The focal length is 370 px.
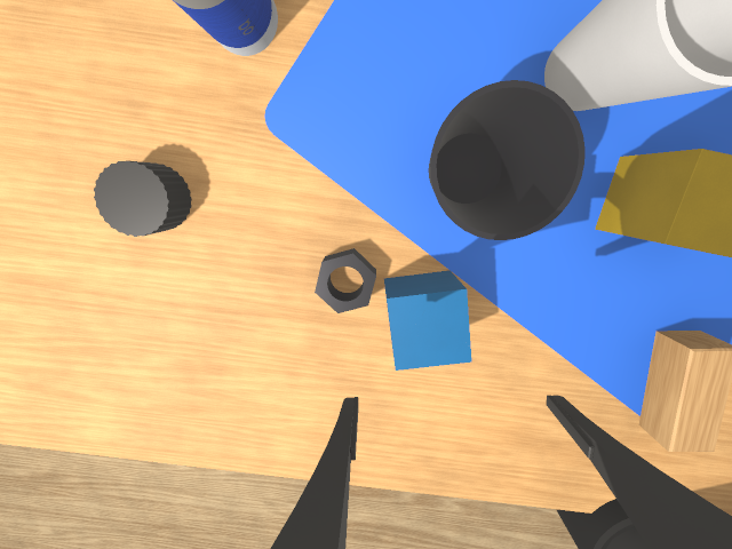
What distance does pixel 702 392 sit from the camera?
0.842 ft

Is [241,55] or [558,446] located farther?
[558,446]

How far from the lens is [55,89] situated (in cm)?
24.7

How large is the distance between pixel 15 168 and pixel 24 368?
0.512 ft

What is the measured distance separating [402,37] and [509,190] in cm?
11.9

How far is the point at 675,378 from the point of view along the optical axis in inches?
10.35

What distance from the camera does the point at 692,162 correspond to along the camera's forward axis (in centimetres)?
19.3

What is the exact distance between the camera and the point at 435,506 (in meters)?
1.106

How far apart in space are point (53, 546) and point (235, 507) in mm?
601

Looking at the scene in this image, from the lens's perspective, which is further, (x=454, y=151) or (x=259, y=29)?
(x=454, y=151)

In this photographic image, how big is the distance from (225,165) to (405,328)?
16.5cm

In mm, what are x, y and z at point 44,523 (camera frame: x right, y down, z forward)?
(-984, 760, 1136)

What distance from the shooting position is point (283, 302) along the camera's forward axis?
28.1 cm

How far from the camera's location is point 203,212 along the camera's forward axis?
0.265 metres

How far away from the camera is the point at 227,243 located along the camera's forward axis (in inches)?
10.64

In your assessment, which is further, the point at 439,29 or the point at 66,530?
the point at 66,530

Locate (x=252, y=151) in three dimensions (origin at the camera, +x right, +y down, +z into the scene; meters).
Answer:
(-0.078, -0.084, 0.255)
